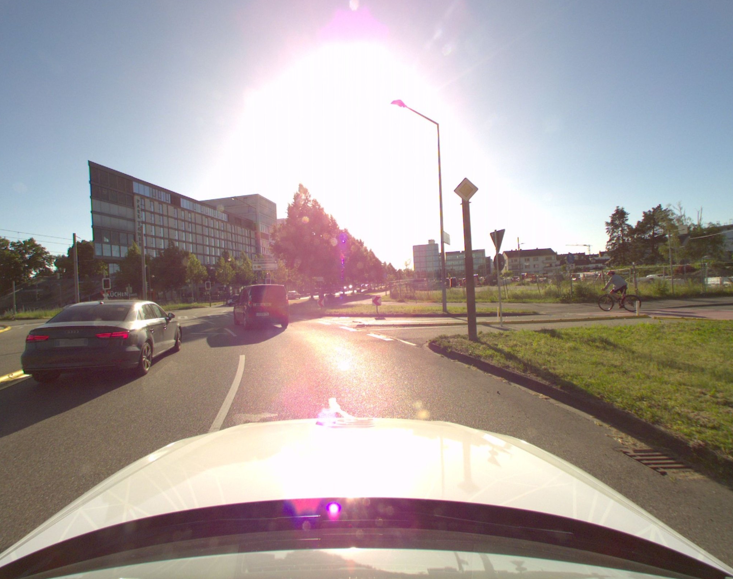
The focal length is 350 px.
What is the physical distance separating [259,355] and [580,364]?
6322mm

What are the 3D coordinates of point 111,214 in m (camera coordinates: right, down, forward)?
(-54.20, -15.78, 70.00)

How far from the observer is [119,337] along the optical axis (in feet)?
18.1

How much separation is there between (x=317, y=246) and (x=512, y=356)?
3603 cm

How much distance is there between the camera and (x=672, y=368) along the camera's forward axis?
5.38 m

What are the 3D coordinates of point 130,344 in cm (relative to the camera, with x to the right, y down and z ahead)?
(-400, 91, 565)

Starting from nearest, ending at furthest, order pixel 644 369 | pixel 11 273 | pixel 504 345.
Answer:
pixel 644 369 → pixel 504 345 → pixel 11 273

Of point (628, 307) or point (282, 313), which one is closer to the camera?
point (282, 313)

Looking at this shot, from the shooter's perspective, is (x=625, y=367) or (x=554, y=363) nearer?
(x=625, y=367)

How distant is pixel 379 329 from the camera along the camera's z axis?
1269 cm

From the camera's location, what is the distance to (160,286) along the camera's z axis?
69728mm

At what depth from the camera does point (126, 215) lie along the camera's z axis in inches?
2908

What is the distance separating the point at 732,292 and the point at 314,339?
74.5 ft

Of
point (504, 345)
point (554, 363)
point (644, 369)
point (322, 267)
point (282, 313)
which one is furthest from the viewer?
point (322, 267)

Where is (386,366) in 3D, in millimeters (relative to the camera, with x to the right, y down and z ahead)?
(354, 1459, 6845)

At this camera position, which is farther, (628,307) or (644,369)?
(628,307)

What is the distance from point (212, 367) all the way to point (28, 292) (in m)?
82.4

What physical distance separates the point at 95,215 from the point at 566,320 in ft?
272

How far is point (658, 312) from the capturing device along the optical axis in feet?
48.5

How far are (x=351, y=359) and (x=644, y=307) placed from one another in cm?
1421

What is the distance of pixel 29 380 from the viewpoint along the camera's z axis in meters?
4.78

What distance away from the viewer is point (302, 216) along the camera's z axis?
4221cm

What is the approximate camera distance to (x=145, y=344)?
629 cm
